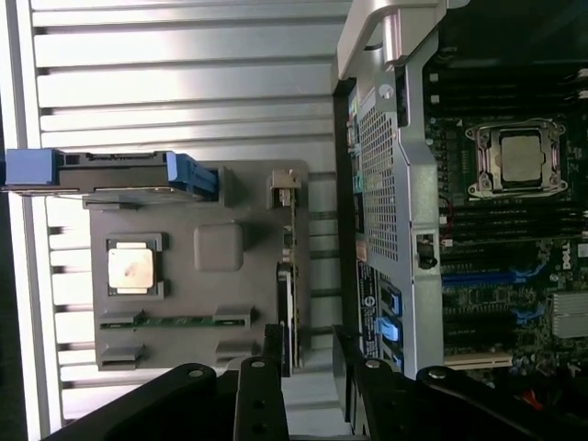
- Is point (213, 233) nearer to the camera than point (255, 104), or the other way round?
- point (213, 233)
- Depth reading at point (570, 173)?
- Roughly 35.9 cm.
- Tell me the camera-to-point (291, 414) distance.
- 38.0 cm from the camera.
